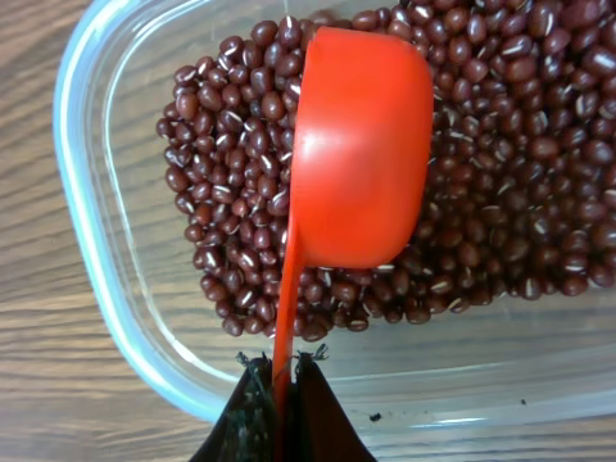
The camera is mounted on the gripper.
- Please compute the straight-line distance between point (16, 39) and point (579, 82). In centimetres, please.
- 22.2 centimeters
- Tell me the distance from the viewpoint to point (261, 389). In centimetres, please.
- 7.5 centimeters
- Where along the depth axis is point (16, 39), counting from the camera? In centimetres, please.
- 18.3 centimeters
